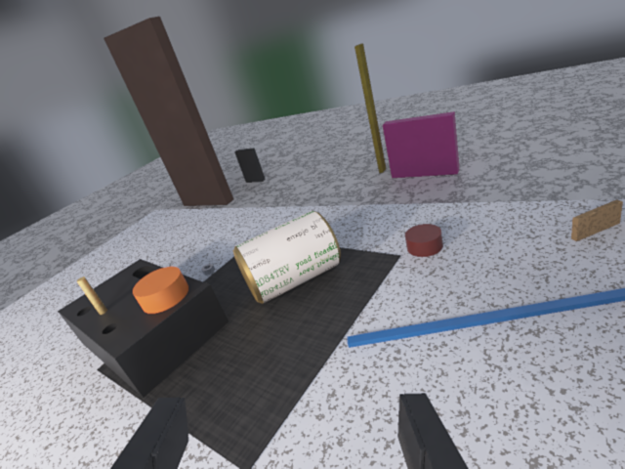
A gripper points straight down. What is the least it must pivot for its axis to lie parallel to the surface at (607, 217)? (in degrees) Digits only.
0

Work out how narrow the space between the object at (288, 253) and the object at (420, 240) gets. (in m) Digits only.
0.08

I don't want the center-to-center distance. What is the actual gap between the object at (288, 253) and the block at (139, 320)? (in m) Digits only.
0.04

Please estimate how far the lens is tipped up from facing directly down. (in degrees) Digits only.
62

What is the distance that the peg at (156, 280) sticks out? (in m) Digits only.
0.02

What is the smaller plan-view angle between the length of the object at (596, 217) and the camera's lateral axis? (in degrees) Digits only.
16

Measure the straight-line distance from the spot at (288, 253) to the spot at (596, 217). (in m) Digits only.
0.32

